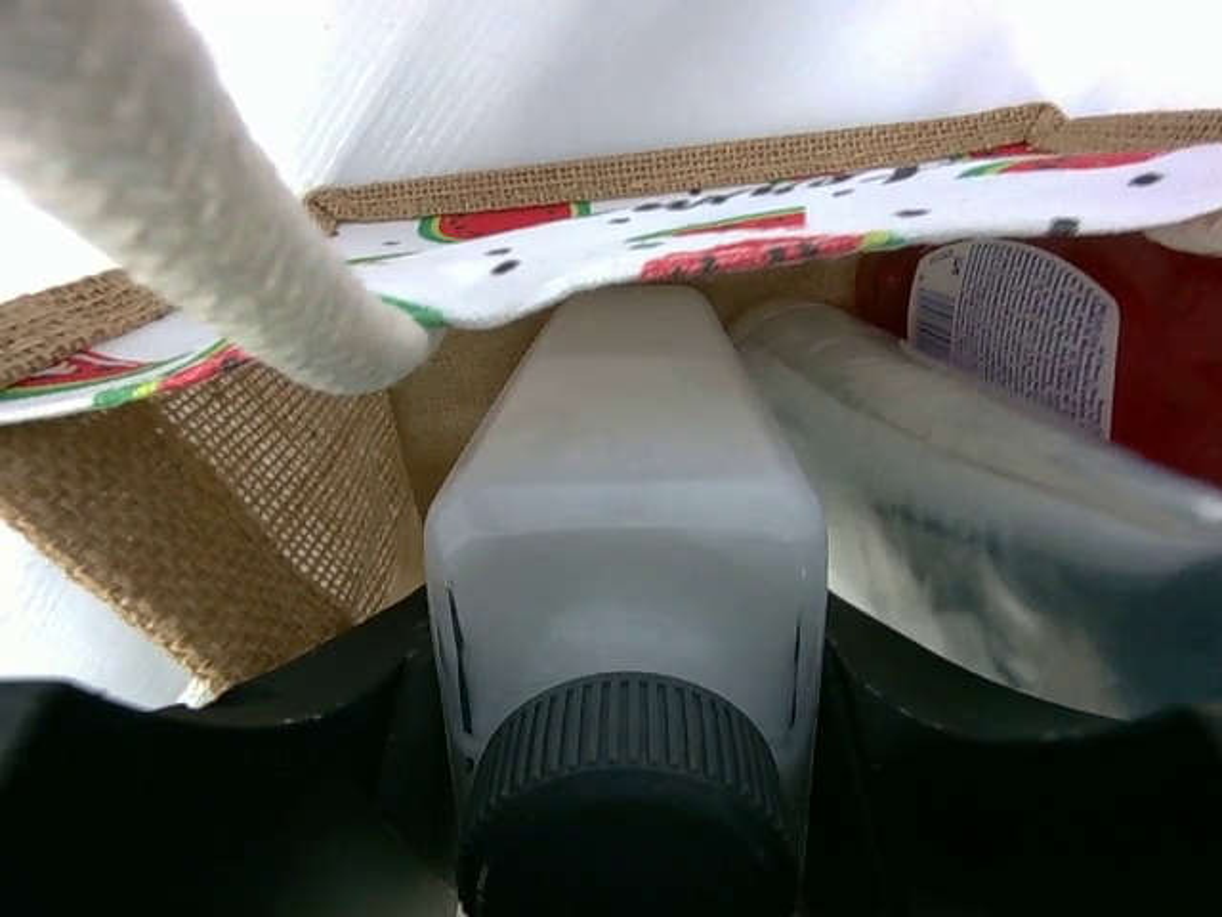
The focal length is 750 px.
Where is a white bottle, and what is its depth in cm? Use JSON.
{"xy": [625, 543], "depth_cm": 8.3}
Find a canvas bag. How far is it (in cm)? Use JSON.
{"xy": [256, 495], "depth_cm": 11.8}
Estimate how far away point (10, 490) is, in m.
0.083
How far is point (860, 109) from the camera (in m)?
0.214
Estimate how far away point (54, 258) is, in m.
0.218
